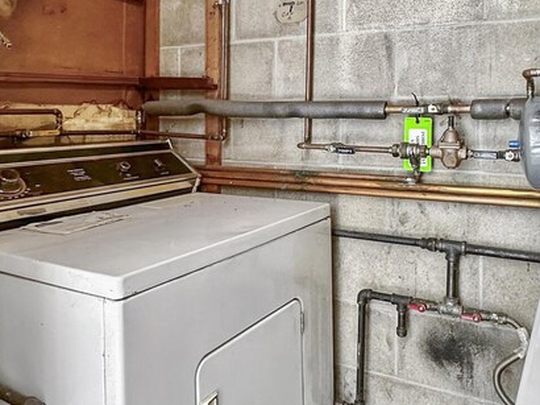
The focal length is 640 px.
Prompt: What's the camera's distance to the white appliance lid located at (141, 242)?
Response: 132 centimetres

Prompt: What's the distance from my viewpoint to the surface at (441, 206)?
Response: 178 centimetres

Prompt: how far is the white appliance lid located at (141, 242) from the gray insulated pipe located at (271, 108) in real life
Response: 72 centimetres

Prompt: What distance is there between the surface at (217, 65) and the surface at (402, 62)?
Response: 65 centimetres

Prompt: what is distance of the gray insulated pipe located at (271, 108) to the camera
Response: 190 centimetres

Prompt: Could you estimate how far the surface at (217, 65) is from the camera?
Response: 211 centimetres

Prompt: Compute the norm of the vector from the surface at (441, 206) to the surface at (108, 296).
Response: 99 centimetres

